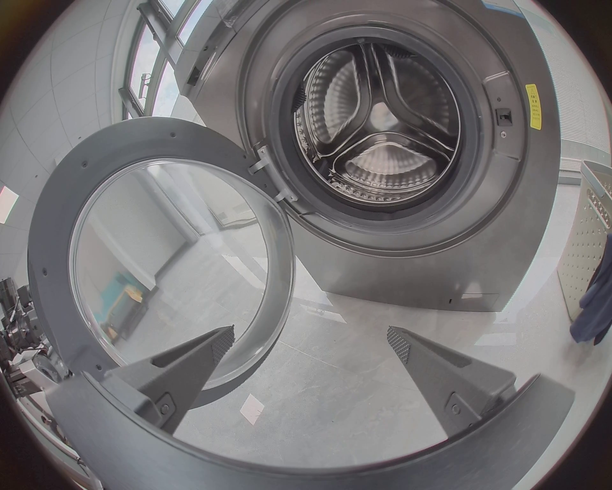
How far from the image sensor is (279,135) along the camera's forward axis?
0.254 metres

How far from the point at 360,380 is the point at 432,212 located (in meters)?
0.431

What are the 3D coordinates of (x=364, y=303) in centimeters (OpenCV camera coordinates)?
(19.3, 19.6, 51.8)

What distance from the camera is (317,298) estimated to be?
635 mm

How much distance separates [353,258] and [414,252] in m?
0.142

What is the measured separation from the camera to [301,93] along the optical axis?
0.741ft

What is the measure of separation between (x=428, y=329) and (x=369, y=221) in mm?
348

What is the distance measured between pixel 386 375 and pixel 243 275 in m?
0.968

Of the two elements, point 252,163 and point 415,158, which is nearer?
point 252,163

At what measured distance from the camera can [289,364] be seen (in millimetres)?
474

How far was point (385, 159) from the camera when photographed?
440mm

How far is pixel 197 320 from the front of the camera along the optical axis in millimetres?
915

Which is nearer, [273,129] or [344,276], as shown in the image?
[273,129]

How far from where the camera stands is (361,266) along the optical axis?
0.403 m

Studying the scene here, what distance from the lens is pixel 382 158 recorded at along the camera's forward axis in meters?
0.445

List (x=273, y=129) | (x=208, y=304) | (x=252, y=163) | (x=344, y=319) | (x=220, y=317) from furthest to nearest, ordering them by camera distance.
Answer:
1. (x=208, y=304)
2. (x=220, y=317)
3. (x=344, y=319)
4. (x=252, y=163)
5. (x=273, y=129)

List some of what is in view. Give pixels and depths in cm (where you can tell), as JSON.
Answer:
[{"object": "door", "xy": [179, 256]}, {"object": "blue garment", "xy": [595, 300]}, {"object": "drum", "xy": [382, 128], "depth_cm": 38.3}, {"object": "basket", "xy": [589, 242]}]

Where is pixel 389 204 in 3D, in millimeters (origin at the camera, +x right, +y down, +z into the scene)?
(166, -82, 309)
